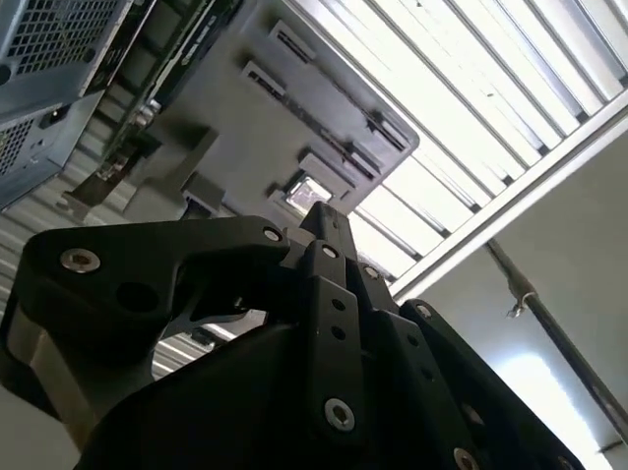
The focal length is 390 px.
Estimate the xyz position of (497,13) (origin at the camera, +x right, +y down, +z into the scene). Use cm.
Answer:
(14.4, -17.4, 30.2)

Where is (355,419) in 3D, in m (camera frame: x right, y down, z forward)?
(0.007, 0.030, 0.063)

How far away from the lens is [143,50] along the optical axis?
31.4cm

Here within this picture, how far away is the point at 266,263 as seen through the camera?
0.10 meters

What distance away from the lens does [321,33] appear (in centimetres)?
30.8

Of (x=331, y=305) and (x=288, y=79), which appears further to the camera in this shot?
(x=288, y=79)

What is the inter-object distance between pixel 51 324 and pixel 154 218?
0.585 feet

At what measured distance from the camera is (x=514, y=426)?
81 millimetres

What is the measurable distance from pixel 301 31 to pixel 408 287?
288 mm

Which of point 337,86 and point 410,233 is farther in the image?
point 410,233

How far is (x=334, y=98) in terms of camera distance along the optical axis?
327 mm

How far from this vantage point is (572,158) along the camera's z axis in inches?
14.23

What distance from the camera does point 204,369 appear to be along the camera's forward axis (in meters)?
0.07

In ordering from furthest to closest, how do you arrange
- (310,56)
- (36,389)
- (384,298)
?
(310,56)
(384,298)
(36,389)

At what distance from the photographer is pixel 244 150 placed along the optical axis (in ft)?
1.16

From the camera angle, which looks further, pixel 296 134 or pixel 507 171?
pixel 507 171

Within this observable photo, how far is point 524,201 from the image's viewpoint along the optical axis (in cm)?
38.4

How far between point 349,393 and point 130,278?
45mm

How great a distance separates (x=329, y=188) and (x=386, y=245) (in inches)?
3.92

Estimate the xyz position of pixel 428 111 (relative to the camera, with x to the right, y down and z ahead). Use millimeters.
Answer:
(101, -109, 342)

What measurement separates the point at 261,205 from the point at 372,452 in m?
0.33

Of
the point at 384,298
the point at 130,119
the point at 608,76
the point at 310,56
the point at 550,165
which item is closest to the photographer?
the point at 384,298

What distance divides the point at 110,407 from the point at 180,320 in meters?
0.03
